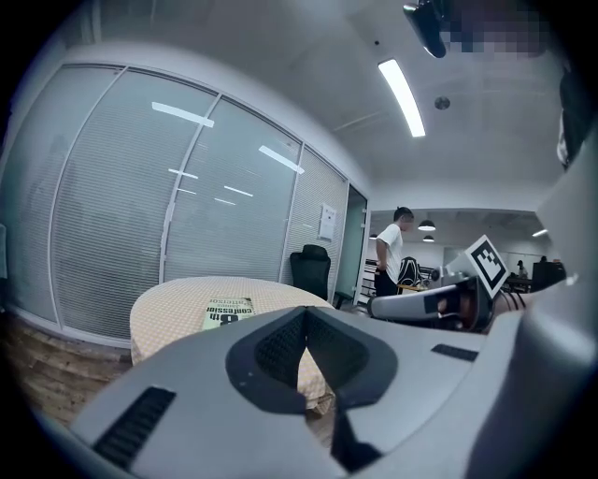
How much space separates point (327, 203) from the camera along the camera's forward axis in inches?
77.15

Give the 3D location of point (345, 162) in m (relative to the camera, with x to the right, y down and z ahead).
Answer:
(0.762, -1.344, 2.227)

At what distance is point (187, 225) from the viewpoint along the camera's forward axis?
906 mm

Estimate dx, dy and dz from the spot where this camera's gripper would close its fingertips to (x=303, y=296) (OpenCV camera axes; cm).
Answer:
(0.4, 33.0, 80.5)

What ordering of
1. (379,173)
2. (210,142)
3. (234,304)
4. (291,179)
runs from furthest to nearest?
(379,173), (291,179), (210,142), (234,304)

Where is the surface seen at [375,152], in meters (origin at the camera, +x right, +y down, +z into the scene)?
(1.539, -1.808, 2.487)

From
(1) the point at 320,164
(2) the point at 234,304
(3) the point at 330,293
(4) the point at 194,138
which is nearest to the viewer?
(2) the point at 234,304

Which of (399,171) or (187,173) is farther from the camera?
(399,171)

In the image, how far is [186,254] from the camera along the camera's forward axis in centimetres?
91.2

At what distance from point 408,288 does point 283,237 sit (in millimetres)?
1767

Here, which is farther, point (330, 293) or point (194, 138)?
point (330, 293)

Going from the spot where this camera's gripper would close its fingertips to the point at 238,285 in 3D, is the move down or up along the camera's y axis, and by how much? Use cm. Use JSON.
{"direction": "down", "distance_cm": 26.3}

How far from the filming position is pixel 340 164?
213.8 cm

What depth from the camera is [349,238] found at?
2939 mm

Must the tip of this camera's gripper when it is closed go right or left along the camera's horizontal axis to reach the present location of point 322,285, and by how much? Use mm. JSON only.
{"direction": "right", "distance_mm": 239}

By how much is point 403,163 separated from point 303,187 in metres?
2.59

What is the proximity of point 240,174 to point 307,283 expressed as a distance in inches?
50.63

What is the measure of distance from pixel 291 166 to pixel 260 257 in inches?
41.74

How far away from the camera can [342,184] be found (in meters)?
2.21

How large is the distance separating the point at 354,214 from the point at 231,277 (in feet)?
8.89

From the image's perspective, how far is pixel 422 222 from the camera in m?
3.11

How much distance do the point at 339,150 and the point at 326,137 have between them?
1.149ft

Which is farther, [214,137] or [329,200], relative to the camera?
[329,200]

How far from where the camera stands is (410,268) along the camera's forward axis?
161.7 cm

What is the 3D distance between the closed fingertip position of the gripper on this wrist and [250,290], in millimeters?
860

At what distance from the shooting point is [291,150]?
149.7 centimetres

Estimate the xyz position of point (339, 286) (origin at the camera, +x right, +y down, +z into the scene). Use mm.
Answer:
(821, 1021, 2897)
